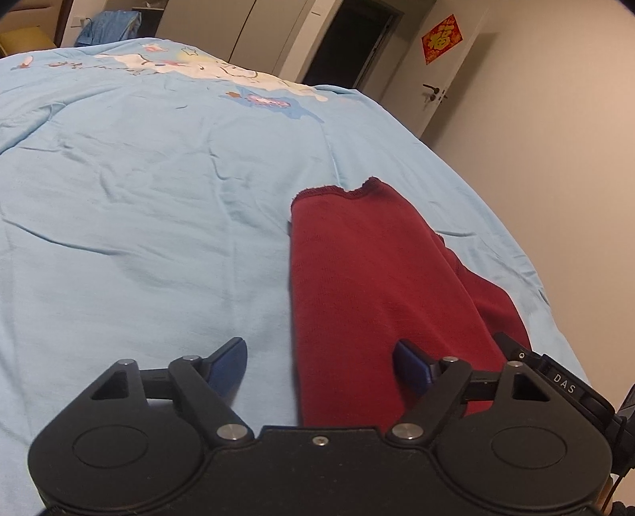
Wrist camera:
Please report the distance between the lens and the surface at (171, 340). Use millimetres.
I'd estimate 141 millimetres.
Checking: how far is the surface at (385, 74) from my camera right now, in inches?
Roughly 133.1 inches from the viewpoint.
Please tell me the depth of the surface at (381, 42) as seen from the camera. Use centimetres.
331.8 centimetres or so.
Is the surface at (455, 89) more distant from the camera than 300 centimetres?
No
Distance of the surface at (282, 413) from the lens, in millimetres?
That's 138 millimetres.
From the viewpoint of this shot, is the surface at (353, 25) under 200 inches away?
Yes
